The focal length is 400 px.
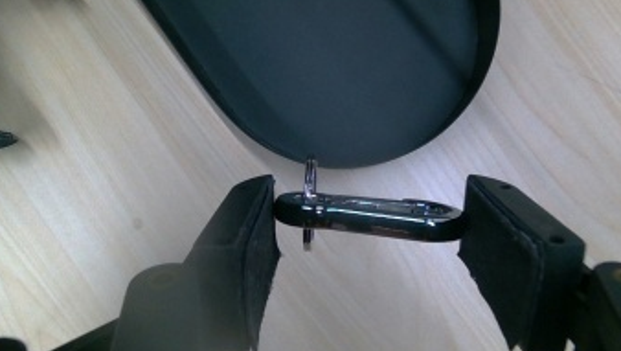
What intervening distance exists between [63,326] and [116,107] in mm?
127

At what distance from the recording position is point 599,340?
6.0 centimetres

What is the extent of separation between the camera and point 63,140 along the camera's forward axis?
0.236m

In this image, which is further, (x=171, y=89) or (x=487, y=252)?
(x=171, y=89)

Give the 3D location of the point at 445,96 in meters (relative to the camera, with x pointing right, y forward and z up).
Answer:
(0.075, 0.218, 0.044)

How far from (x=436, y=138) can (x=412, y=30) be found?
0.203 feet

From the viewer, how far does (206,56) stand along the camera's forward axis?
0.229 m

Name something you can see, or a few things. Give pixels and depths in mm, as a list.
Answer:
- dark metal carabiner (368, 215): 94 mm

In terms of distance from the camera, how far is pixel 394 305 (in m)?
0.219

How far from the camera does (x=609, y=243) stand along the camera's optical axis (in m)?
0.212

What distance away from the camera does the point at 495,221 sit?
0.267 ft

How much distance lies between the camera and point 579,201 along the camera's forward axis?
214mm

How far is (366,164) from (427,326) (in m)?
0.096

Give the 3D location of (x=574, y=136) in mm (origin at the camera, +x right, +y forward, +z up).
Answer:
(149, 216, 22)

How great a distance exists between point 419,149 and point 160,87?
151 mm

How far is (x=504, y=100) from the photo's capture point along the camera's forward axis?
0.219 metres

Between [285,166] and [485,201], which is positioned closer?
[485,201]
